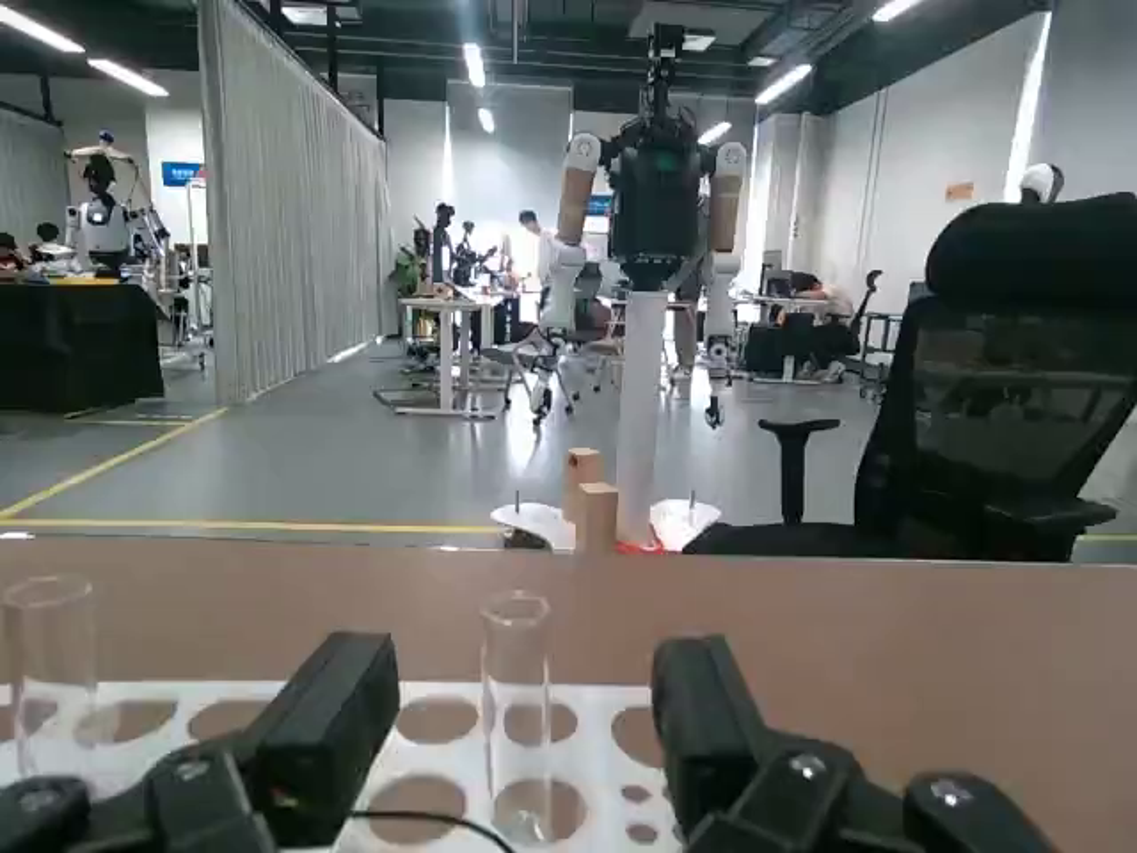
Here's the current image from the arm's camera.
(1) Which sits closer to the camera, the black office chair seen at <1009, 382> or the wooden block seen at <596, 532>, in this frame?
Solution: the black office chair
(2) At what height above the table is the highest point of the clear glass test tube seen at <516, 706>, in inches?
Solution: 5.9 in
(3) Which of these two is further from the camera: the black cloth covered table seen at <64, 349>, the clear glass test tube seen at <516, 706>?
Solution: the black cloth covered table
